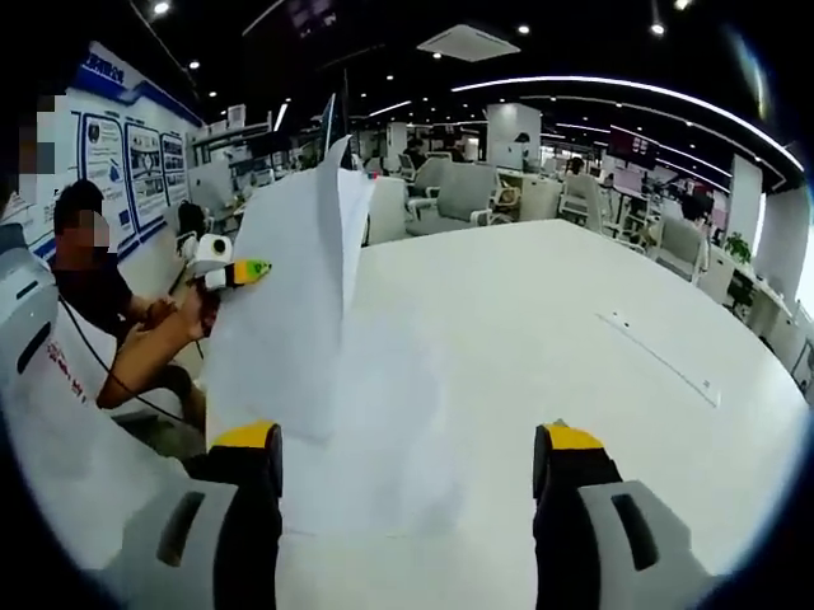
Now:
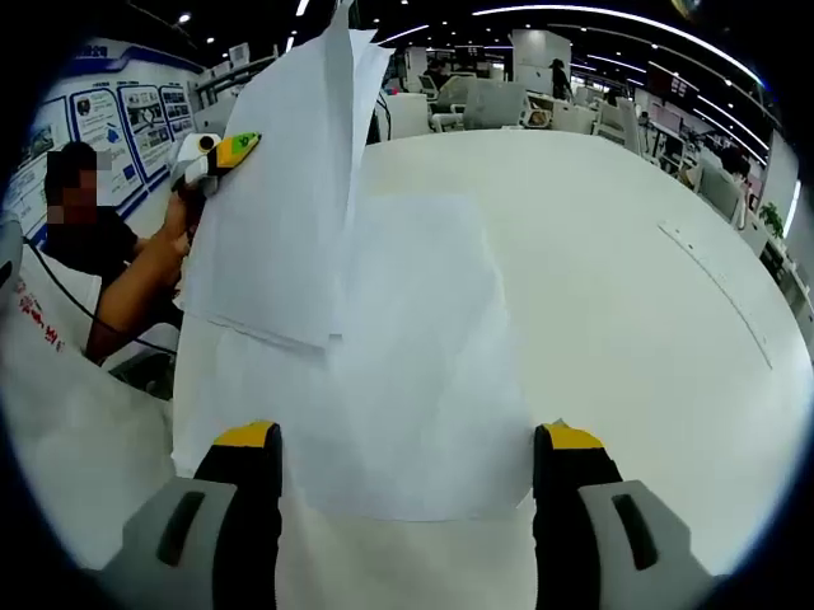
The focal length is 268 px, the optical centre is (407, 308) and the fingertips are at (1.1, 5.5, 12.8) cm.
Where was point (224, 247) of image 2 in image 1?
[240, 350]
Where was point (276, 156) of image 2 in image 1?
[282, 283]
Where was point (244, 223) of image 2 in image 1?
[257, 333]
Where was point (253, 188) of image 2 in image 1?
[264, 306]
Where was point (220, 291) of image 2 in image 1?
[240, 386]
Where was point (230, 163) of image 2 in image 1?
[245, 281]
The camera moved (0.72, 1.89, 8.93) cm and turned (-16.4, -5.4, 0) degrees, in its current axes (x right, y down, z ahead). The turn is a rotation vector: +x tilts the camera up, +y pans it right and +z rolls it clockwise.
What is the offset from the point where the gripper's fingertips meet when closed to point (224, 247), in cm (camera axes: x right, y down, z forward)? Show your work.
In image 1: (240, 350)
Lens distortion: too large to triangulate
Estimated depth: about 19.7 cm
Right of the camera: about -16.6 cm
Down from the camera: about -5.6 cm
Offset = (right, down, depth) - fingertips = (-16.6, -5.6, 19.7) - (1.1, 5.5, 12.8) = (-17.7, -11.1, 6.9) cm
Between the fingers? no
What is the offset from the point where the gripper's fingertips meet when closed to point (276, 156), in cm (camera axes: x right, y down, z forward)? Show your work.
In image 1: (282, 283)
Lens distortion: too large to triangulate
Estimated depth: about 17.8 cm
Right of the camera: about -11.0 cm
Down from the camera: about -12.7 cm
Offset = (right, down, depth) - fingertips = (-11.0, -12.7, 17.8) - (1.1, 5.5, 12.8) = (-12.1, -18.2, 5.0) cm
Between the fingers? no
